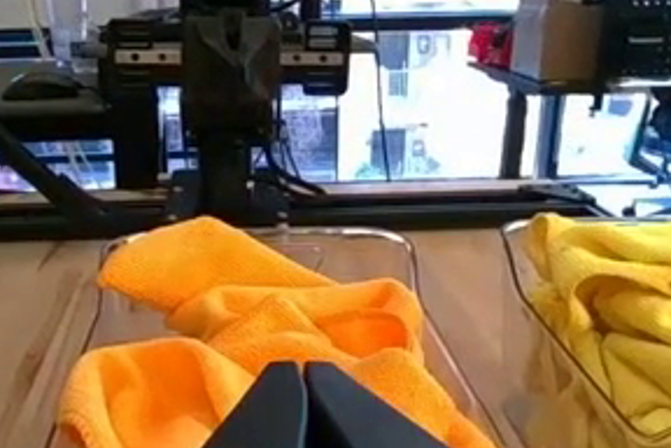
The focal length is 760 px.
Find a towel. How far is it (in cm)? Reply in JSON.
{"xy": [257, 311], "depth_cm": 37.1}
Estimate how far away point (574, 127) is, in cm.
279.9
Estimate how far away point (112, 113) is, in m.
1.090
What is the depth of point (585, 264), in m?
0.344
